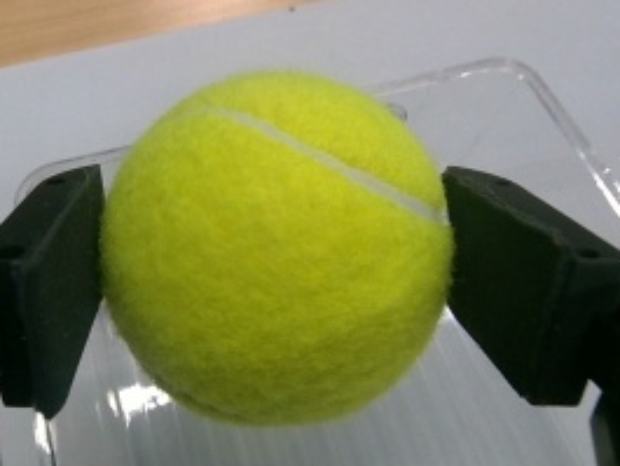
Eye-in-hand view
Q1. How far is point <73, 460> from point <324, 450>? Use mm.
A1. Straight line: 85mm.

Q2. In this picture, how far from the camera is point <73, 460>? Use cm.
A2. I'd estimate 16.0cm.

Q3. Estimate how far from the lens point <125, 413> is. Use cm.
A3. Roughly 16.8cm from the viewpoint.

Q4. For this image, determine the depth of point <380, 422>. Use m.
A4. I'd say 0.182m.

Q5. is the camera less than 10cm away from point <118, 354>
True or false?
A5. false

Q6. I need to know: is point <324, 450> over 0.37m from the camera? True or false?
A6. false

